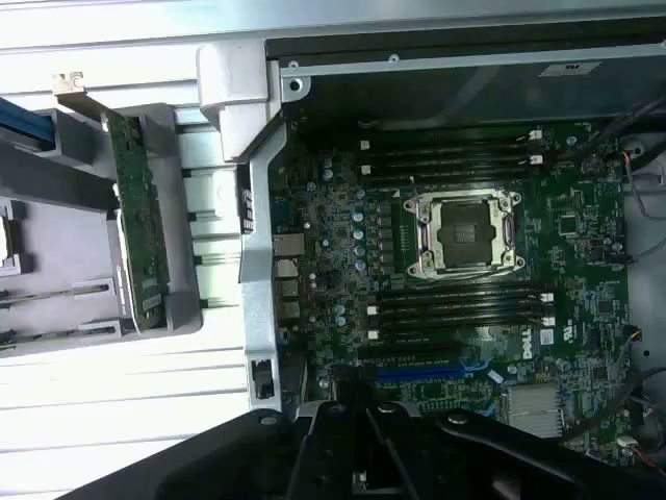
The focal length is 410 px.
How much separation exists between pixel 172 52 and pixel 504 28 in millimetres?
293

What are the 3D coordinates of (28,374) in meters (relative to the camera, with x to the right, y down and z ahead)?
(-0.278, 0.109, 0.371)

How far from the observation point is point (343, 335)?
35.6cm

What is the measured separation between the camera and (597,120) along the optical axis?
35.2 centimetres

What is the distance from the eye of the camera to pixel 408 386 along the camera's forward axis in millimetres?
357

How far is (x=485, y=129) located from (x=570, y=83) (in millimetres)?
84

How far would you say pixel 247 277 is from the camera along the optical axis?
205mm

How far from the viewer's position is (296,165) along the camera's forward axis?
1.156 ft

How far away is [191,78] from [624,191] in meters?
0.398

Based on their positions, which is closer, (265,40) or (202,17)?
(265,40)

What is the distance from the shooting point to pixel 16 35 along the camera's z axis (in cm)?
36.6

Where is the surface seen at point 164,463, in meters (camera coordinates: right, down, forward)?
(-0.033, 0.041, 0.080)

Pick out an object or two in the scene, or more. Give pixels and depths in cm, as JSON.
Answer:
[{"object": "bench", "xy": [125, 386], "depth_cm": 37.1}, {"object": "open computer case", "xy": [260, 208], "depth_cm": 21.9}, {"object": "green circuit card", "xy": [141, 223], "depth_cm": 30.9}, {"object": "empty processor socket", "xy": [463, 233], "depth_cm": 35.2}, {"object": "grey holder", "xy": [61, 229], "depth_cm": 36.0}]

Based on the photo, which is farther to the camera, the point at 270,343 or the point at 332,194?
the point at 332,194

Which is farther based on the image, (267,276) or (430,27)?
(430,27)

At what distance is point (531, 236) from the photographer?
355 millimetres

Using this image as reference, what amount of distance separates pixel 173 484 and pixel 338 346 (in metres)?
0.285

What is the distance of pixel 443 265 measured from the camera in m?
0.350
